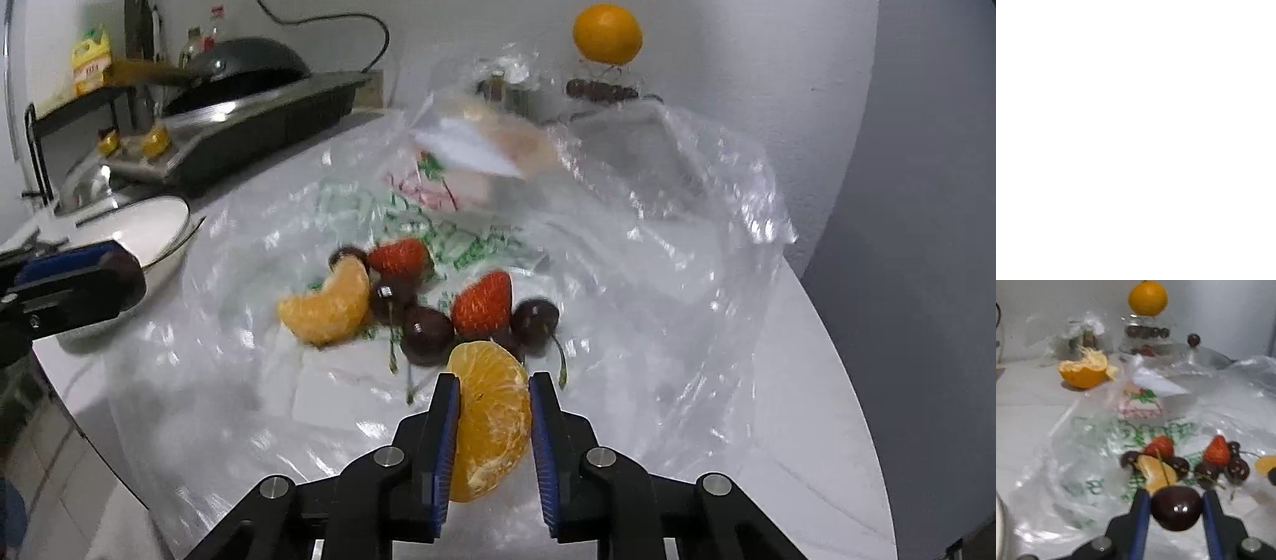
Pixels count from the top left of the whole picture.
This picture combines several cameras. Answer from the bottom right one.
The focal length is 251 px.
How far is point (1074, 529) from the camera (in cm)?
19.4
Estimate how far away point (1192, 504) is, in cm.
11.4
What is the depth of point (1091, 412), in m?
0.27
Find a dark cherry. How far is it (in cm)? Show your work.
Location: (1176, 510)
Endpoints: (1176, 485), (1176, 532)
Span in pixels = 532 − 485 = 47 px
Physical span ≈ 2.3 cm
Distance = focal length × physical span / span in pixels = 251 × 2.3 / 47 = 12.3 cm
